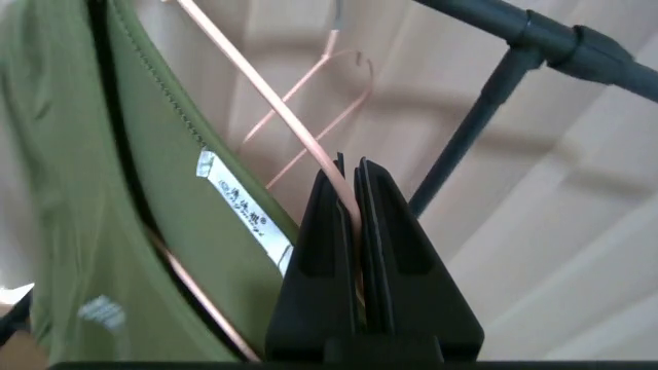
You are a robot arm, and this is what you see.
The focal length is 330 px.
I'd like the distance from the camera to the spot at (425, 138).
about 0.539 m
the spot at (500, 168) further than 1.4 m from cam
no
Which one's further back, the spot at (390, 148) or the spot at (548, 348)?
the spot at (548, 348)
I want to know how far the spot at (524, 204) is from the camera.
about 0.602 m
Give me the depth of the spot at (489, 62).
about 0.446 m
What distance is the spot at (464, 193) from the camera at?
about 0.614 m
